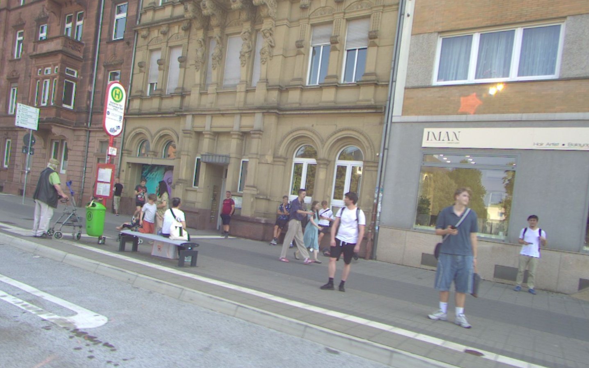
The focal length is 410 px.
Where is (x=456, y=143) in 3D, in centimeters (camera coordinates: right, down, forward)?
(476, -113, 1220)

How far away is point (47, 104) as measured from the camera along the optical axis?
72.0 ft

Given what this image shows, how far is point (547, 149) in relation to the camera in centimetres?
1098

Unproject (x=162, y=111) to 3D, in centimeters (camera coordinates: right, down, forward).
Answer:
(-617, -324, 1911)

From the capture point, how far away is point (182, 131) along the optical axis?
17847 millimetres

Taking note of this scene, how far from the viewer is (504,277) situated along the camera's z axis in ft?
36.4

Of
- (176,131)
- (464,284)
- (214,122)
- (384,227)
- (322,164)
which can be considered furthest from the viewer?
(176,131)

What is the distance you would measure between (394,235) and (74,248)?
8980mm

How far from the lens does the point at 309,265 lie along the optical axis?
1018 centimetres

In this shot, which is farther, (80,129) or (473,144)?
(80,129)

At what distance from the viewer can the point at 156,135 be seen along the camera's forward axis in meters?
19.1

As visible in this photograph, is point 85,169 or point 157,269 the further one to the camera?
point 85,169

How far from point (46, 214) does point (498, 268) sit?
11.4 m

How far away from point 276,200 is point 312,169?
3576mm

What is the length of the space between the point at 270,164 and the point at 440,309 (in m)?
10.2

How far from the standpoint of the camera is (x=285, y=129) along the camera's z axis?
606 inches

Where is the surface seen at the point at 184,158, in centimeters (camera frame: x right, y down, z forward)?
(-475, -103, 1740)

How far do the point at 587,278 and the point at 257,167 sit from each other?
1061 centimetres

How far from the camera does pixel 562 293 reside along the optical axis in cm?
1037

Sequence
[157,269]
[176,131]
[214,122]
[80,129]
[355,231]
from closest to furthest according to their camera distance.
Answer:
1. [157,269]
2. [355,231]
3. [214,122]
4. [176,131]
5. [80,129]

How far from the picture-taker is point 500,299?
28.1ft

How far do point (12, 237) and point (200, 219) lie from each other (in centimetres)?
864
